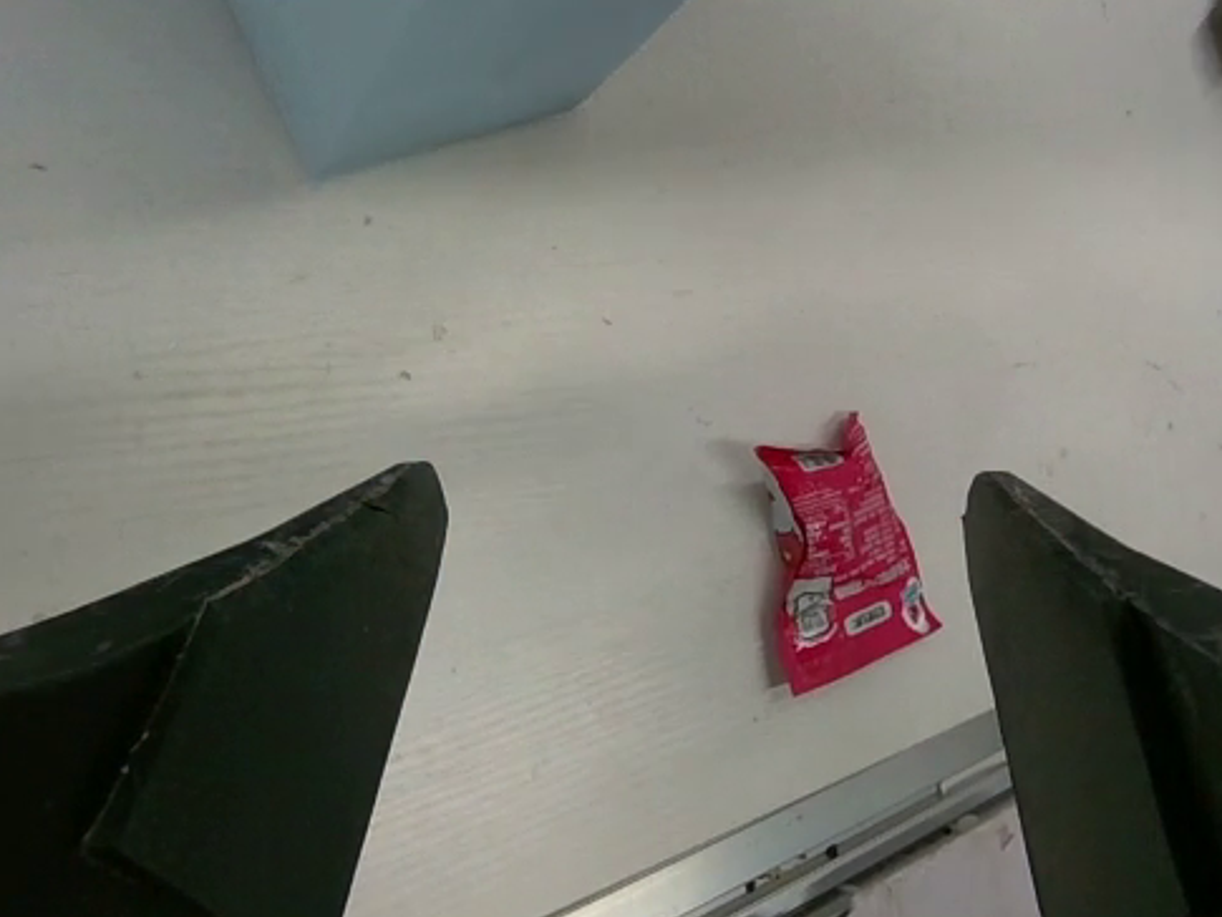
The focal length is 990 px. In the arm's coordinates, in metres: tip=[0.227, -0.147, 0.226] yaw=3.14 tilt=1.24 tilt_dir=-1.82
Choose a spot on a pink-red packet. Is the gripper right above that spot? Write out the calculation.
Pink-red packet: at (850, 608)
Where the gripper would land: (348, 579)
Offset right in the image ≈ 0.199 m
Offset up in the image ≈ -0.004 m
Image right, in the arm's axes = (cos(yaw), sin(yaw)) = (cos(3.14), sin(3.14)) = (-1.000, 0.002)
Image up, in the arm's axes = (-sin(yaw), cos(yaw)) = (-0.002, -1.000)
Move = offset right × image right + offset up × image up = 0.199 × (-1.000, 0.002) + (-0.004) × (-0.002, -1.000) = (-0.199, 0.004) m
Target = tip + move = (0.227, -0.147) + (-0.199, 0.004) = (0.028, -0.143) m
Length of the move = √((-0.199)² + 0.004²) = 0.199 m
Lined up (within 0.02 m)? 0.199 ≥ 0.02, so no
